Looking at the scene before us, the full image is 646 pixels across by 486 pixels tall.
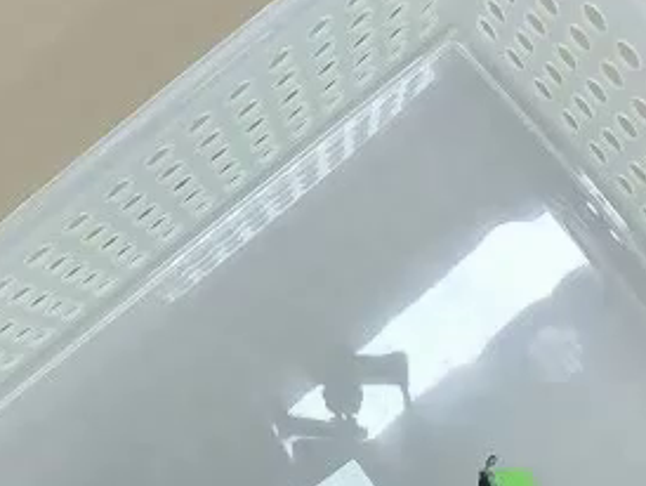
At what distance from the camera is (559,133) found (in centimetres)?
24.9

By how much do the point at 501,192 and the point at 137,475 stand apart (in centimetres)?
13.5

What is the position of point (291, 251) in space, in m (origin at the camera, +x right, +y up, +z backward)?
(-0.009, -0.002, -0.248)

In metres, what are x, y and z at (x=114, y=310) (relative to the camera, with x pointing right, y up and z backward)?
(-0.061, -0.020, -0.246)

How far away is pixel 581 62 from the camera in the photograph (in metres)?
0.22

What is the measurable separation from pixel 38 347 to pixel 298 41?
4.67 inches

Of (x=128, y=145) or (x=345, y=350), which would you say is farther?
(x=345, y=350)

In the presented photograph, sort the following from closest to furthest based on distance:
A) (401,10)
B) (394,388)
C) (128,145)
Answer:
(128,145) < (401,10) < (394,388)

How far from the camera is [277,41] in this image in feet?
0.60

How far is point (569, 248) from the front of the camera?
0.25 meters

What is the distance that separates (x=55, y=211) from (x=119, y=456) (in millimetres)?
95

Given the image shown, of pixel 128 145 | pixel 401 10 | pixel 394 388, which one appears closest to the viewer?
pixel 128 145

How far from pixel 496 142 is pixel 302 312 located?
0.250ft

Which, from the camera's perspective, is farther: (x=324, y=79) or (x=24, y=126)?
(x=24, y=126)

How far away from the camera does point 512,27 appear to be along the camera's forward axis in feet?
0.76

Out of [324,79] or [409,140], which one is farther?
[409,140]

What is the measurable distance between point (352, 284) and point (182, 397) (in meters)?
0.06

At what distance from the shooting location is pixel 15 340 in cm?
22.0

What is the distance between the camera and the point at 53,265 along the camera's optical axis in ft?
0.65

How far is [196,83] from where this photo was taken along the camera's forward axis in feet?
0.58

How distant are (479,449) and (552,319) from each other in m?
0.04

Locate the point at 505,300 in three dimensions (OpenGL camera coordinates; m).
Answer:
(0.053, -0.017, -0.245)

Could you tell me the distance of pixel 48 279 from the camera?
0.668ft
